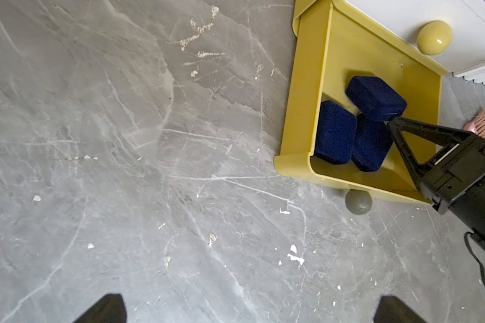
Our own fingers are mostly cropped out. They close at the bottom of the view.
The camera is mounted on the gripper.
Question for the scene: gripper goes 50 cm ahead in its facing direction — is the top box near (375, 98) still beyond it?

no

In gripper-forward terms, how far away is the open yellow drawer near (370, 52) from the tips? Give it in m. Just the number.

0.323

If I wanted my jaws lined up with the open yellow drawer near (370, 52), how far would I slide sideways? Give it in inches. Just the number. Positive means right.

+6.6

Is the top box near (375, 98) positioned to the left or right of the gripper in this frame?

right

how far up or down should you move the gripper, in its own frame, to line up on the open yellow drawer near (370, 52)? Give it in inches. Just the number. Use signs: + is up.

+1.8

